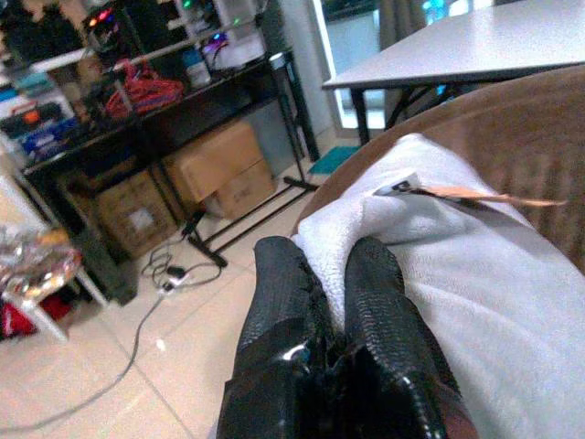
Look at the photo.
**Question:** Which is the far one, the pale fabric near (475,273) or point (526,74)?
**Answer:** point (526,74)

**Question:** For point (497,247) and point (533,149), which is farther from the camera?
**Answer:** point (533,149)

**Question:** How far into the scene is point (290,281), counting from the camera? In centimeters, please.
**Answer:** 7.0 cm

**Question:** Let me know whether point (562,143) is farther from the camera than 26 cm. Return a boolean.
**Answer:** true

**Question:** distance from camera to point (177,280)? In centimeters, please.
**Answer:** 154.6 cm

